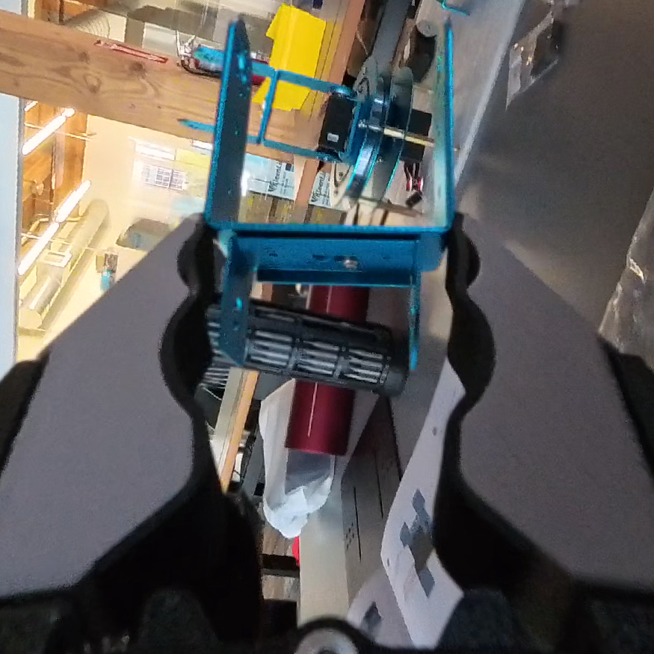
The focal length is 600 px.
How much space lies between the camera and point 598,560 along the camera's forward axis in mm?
66

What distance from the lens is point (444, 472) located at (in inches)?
3.08

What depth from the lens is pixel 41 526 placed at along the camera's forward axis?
7.0 cm

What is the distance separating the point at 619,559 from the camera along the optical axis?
6.6cm

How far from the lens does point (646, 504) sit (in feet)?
0.233

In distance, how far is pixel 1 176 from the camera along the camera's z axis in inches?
169.90

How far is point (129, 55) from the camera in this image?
2511 mm
